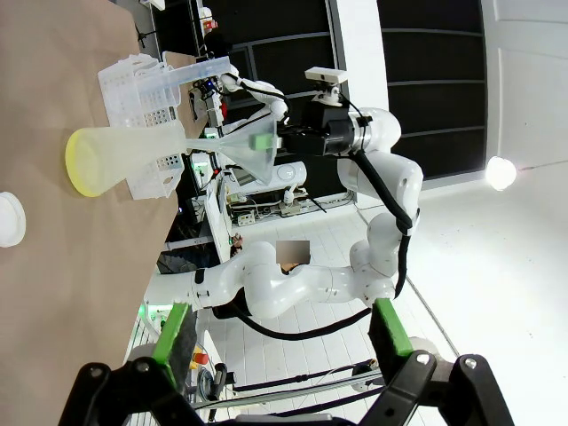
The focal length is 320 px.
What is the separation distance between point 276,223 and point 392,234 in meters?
4.297

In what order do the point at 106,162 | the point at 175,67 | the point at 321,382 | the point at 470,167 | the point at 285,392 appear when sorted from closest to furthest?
the point at 106,162
the point at 285,392
the point at 175,67
the point at 321,382
the point at 470,167

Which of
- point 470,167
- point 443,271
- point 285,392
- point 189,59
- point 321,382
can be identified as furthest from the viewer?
point 470,167

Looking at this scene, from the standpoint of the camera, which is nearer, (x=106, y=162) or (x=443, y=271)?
(x=106, y=162)

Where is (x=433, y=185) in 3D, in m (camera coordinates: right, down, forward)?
(2.666, -0.597, 5.227)

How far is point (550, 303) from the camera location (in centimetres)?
250.4

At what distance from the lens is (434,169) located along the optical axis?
205.13 inches

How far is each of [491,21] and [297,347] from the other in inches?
218.22

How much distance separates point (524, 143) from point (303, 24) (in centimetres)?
388.0

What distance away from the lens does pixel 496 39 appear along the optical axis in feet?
12.343

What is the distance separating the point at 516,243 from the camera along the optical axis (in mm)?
3496

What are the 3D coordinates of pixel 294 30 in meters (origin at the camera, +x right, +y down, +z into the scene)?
(0.168, -2.675, 4.030)

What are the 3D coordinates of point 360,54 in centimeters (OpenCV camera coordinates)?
(110.0, -230.6, 401.9)

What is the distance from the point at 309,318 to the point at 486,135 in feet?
15.238

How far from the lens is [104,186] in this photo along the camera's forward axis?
0.408 m

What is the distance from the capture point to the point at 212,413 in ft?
2.973

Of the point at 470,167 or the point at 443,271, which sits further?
the point at 470,167

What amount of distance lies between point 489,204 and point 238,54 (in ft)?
14.768

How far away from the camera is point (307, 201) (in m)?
5.111

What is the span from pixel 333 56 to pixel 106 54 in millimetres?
4400

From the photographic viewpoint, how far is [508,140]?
4.397 metres

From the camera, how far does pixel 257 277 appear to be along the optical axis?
2.671 feet

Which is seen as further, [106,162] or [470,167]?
[470,167]
